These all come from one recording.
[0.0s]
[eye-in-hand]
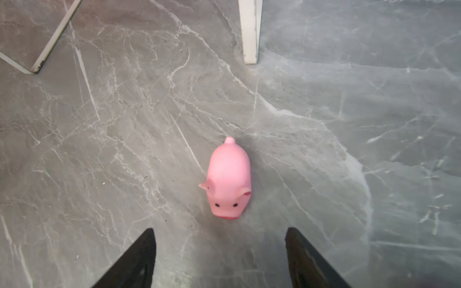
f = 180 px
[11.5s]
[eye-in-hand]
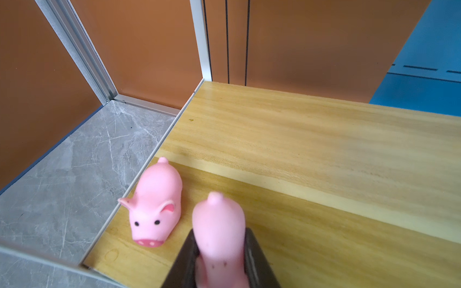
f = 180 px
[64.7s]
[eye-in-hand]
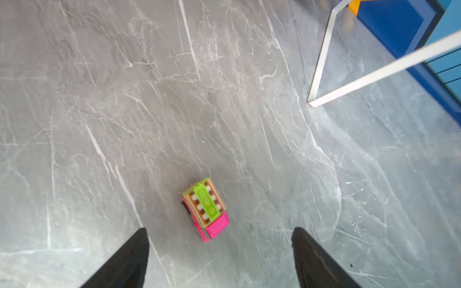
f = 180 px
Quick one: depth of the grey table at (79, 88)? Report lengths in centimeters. 14.9
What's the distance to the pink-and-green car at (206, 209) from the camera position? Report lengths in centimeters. 14.8
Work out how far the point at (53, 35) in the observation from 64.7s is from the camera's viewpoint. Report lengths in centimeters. 14.6
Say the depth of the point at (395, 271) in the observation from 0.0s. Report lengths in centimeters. 11.4
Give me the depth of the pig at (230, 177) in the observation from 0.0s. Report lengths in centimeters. 11.8
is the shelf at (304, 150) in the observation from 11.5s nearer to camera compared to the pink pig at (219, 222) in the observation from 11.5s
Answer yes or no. No
